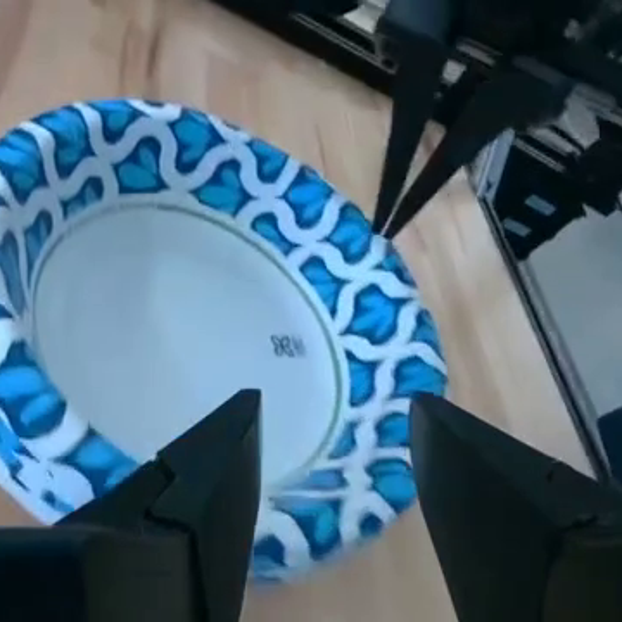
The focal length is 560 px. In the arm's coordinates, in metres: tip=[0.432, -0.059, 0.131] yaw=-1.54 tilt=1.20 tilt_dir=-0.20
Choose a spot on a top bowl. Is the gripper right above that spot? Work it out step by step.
Top bowl: pixel (161, 329)
Going straight down, the gripper lands at: (136, 598)
Offset right in the picture ≈ -0.018 m (measured parallel to the ground, though from here the point appears right of the landing spot)
Offset up in the picture ≈ 0.085 m
Picture right, in the arm's axes = (cos(yaw), sin(yaw)) = (cos(-1.54), sin(-1.54)) = (0.031, -1.000)
Picture up, in the arm's axes = (-sin(yaw), cos(yaw)) = (1.000, 0.031)
Move = offset right × picture right + offset up × picture up = -0.018 × (0.031, -1.000) + 0.085 × (1.000, 0.031) = (0.084, 0.021) m
Target = tip + move = (0.432, -0.059) + (0.084, 0.021) = (0.516, -0.038) m
Length of the move = √(0.084² + 0.021²) = 0.087 m
Lined up (within 0.02 m)? 0.087 ≥ 0.02, so no
